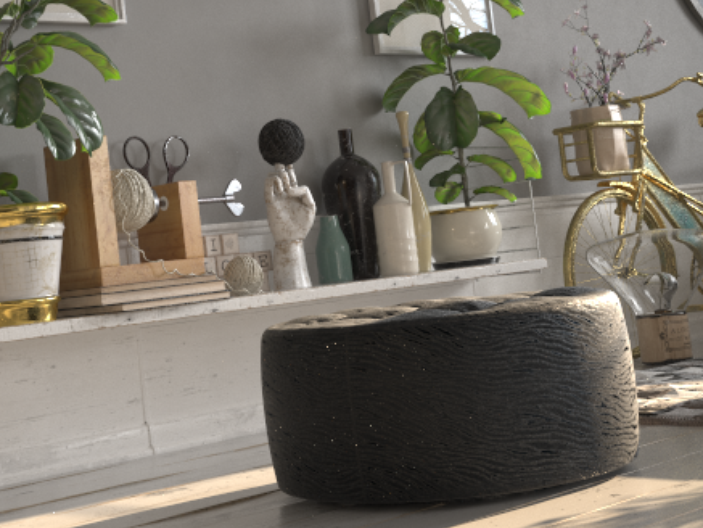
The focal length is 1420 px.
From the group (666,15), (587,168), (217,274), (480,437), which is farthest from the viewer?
(666,15)

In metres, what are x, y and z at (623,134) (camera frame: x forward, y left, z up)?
(4.99, -0.94, 0.45)

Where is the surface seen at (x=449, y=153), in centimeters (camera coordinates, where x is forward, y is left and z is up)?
(449, -31, 35)

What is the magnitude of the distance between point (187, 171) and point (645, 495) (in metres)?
1.87

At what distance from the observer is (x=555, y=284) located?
16.6 ft

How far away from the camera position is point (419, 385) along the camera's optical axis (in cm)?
254

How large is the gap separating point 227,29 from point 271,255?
26.8 inches

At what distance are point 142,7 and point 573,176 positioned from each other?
1773 millimetres

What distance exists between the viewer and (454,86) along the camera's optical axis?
447 centimetres

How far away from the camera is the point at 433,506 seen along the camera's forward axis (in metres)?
2.61

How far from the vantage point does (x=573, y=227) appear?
15.8ft

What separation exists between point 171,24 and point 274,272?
0.76 m

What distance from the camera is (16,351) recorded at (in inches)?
140

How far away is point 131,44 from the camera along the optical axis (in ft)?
12.7

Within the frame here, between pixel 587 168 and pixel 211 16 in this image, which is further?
pixel 587 168

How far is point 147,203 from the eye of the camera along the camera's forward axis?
3524 mm

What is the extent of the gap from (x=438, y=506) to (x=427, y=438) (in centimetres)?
15

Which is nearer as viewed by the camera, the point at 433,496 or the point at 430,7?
the point at 433,496

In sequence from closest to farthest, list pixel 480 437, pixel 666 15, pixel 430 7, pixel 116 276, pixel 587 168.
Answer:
pixel 480 437, pixel 116 276, pixel 430 7, pixel 587 168, pixel 666 15

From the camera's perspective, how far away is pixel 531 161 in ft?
14.6

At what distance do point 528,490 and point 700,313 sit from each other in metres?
3.28

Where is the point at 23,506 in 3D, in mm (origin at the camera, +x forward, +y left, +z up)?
(3094, 714, -526)
